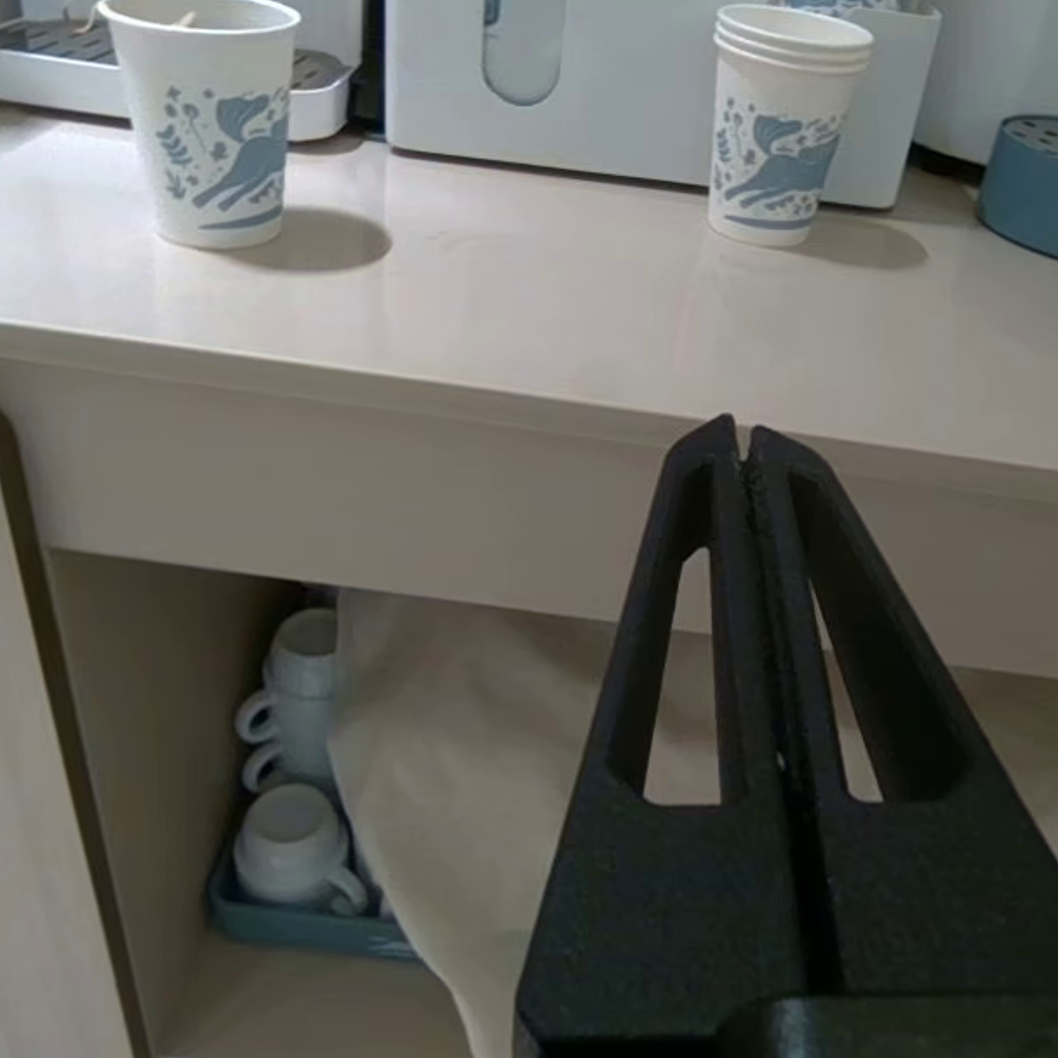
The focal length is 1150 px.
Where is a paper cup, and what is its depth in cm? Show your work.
Pixel: (778, 98)
Edges: (746, 243), (800, 12)
Apparent size = sqrt((800 - 746)^2 + (243 - 12)^2) = 237 px
Actual size ≈ 11.2 cm
Distance = focal length * actual size / apparent size = 1150 * 11.2 / 237 = 54.3 cm
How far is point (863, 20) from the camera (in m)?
0.571
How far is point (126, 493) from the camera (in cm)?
44.8
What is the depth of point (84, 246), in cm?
46.1
